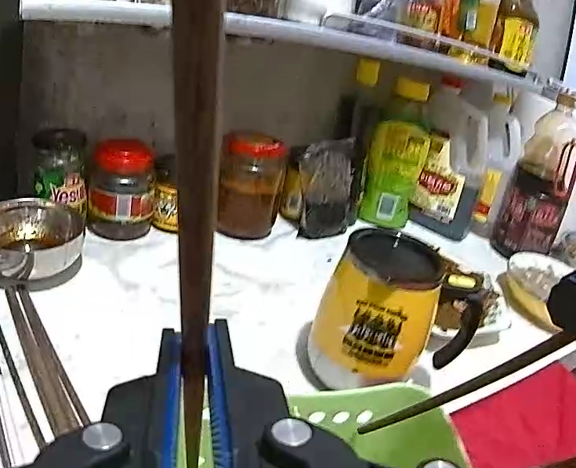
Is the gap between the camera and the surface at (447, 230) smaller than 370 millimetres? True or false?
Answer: False.
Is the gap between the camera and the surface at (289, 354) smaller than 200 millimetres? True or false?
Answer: False.
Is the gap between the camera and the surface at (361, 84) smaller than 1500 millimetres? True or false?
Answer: True.
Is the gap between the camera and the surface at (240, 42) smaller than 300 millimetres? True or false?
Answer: False.
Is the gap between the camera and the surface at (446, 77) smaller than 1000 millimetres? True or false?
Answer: True.
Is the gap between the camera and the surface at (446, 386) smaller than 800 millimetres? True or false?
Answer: True.
